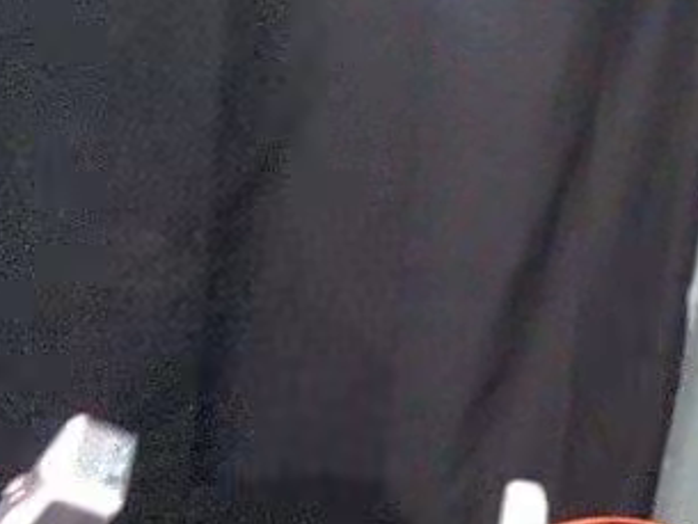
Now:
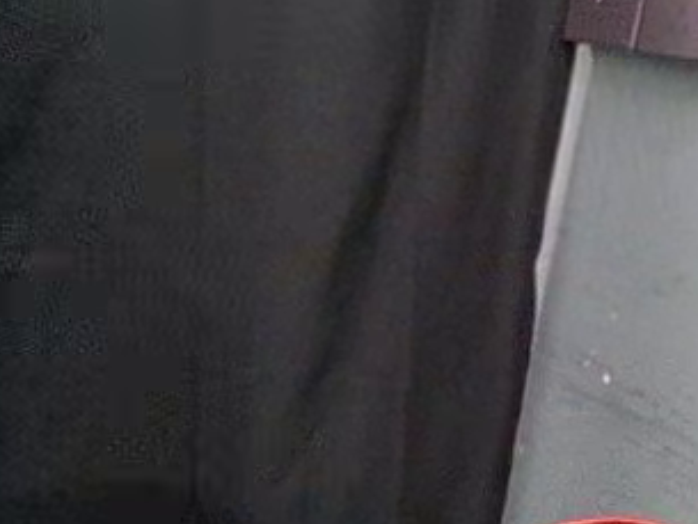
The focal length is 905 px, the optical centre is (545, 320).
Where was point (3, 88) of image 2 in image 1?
[265, 130]
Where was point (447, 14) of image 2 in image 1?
[620, 69]
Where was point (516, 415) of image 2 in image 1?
[666, 429]
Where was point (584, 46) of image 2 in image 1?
out of view
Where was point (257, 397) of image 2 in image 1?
[439, 404]
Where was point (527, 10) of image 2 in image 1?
[690, 65]
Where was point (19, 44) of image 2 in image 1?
[280, 94]
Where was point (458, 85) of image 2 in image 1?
[628, 131]
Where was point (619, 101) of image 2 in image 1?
out of view
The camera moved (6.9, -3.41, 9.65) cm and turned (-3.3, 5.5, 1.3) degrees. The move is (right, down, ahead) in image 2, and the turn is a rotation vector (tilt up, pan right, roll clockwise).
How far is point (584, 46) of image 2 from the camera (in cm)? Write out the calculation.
In image 1: out of view, so can't triangulate
Estimated depth ≈ 82.6 cm
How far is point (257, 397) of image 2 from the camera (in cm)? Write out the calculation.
In image 1: (439, 404)
Lens distortion: small
Corrected for the turn = (439, 404) rotated by (3.3, -5.5, -1.3) degrees = (352, 356)
Disparity in x = 352 - 257 = 95 px
Pixels from centre = 352 - 545 = -193 px
Depth = (focal length · move right - pixels from centre · move ahead) / disparity = (905 · 6.9 - (-193) · 9.65) / 95 = (6244.5 - (-1862.45)) / 95 = 8106.95 / 95 = 85.3 cm
